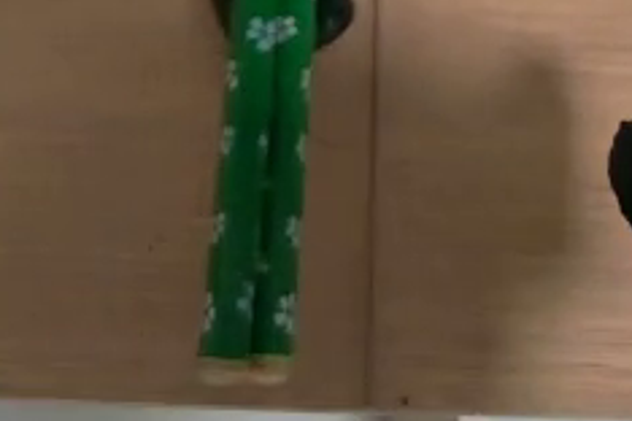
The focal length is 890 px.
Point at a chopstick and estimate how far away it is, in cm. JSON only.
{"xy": [257, 198], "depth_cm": 14.9}
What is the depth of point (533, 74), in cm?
15.7
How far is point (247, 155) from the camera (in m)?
0.149
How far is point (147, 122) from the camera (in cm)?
15.3
